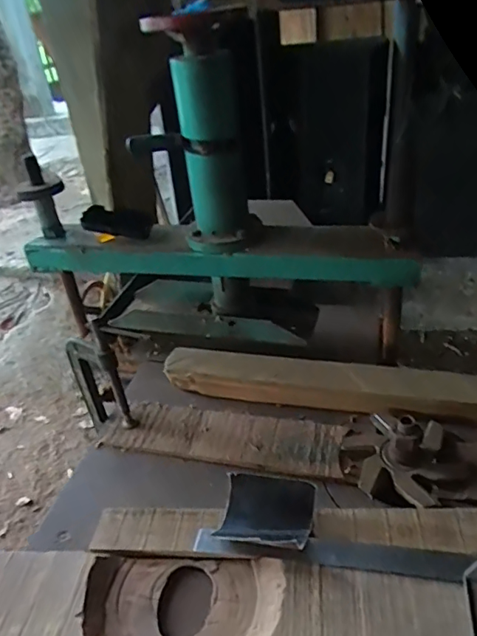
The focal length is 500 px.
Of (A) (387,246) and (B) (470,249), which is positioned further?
(B) (470,249)

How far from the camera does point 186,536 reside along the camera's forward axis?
0.58 m

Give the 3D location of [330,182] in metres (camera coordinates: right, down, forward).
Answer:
(0.388, -0.572, 2.132)

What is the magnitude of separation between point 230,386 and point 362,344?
0.855 feet

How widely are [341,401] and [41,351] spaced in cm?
180.1

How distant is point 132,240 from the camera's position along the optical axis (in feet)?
2.56

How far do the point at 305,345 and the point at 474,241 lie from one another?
4.670ft

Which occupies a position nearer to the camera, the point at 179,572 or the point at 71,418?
the point at 179,572

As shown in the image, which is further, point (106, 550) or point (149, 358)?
point (149, 358)

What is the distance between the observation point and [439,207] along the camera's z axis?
72.75 inches

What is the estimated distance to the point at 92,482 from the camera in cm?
67.3

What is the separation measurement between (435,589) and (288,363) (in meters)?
0.34

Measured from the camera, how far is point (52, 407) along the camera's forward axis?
2035 millimetres

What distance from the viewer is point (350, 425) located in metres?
0.70

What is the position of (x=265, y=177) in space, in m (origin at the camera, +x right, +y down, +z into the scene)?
(0.110, -0.574, 2.060)

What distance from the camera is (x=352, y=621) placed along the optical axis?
469mm

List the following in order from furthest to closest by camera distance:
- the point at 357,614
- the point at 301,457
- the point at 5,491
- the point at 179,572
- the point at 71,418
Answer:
the point at 71,418, the point at 5,491, the point at 301,457, the point at 179,572, the point at 357,614

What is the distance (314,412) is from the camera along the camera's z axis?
72.3 centimetres

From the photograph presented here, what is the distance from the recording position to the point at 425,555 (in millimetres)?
514

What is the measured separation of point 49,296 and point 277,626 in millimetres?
2139

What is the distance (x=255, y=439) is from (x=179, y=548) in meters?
0.18

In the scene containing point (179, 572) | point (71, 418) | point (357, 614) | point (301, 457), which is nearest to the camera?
point (357, 614)

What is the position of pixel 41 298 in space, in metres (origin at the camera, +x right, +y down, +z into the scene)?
(-0.930, -0.092, 2.385)
